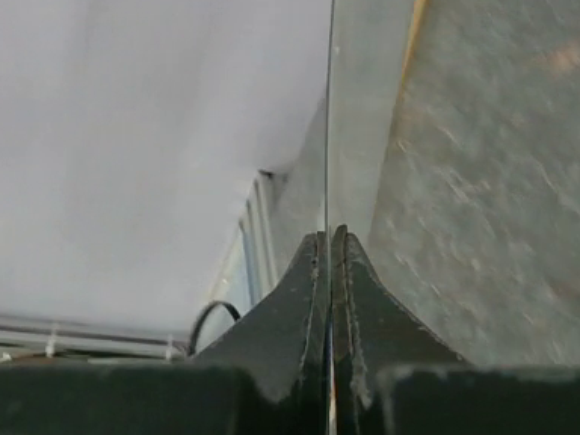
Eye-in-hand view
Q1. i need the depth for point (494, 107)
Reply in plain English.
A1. As far as I can tell, point (494, 107) is 31.7 centimetres from the camera.

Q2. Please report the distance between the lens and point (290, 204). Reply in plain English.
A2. In camera coordinates, point (290, 204) has a depth of 61.0 centimetres.

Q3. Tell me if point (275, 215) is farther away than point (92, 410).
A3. Yes

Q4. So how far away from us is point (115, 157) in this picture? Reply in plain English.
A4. Point (115, 157) lies at roughly 69.5 centimetres from the camera.

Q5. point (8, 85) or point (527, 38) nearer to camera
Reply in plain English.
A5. In the comparison between point (8, 85) and point (527, 38), the closer to the camera is point (527, 38).

